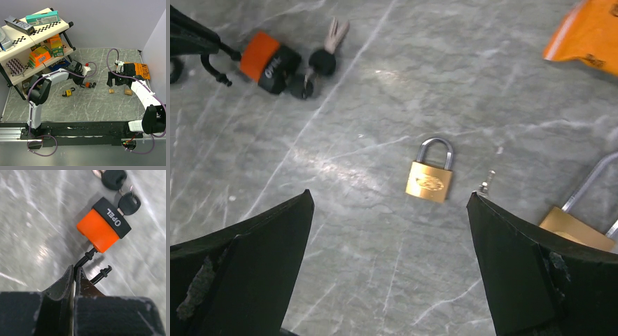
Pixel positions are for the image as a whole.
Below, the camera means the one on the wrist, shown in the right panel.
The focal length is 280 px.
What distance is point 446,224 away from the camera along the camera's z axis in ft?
0.867

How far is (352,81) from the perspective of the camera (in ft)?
0.856

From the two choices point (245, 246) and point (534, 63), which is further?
point (534, 63)

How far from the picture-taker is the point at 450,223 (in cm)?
26.4

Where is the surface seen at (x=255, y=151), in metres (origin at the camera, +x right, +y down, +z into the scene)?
(-0.155, -0.016, 0.295)

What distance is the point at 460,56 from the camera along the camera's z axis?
23.8cm

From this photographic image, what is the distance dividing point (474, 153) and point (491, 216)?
0.469 ft

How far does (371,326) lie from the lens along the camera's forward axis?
0.986 feet

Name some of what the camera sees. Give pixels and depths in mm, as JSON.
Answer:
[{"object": "small brass padlock", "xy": [430, 177], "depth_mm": 248}, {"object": "small loose key", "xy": [486, 183], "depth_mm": 251}, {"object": "larger brass padlock", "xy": [576, 225], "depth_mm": 228}]

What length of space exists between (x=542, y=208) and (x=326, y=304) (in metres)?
0.249

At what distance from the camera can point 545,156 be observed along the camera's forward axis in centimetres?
23.7

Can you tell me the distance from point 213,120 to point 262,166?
0.250ft

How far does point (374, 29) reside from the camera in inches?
9.80

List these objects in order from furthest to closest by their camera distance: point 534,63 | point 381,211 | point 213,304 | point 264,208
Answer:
point 264,208 → point 381,211 → point 534,63 → point 213,304

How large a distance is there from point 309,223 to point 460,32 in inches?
7.79

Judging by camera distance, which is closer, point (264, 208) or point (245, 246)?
point (245, 246)

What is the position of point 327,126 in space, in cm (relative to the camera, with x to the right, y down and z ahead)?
(-7.2, -4.0, 27.3)

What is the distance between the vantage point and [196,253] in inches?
2.71
